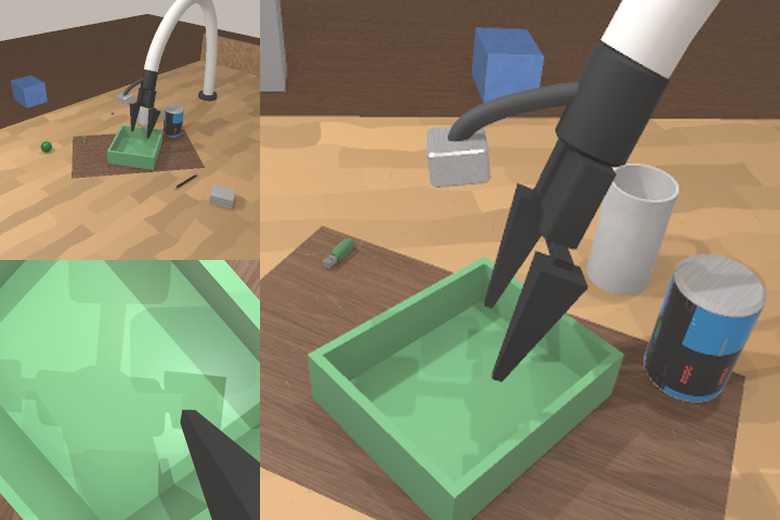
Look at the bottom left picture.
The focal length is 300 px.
gap fingertips the tray at pixel (x=107, y=379) (meters): 0.065
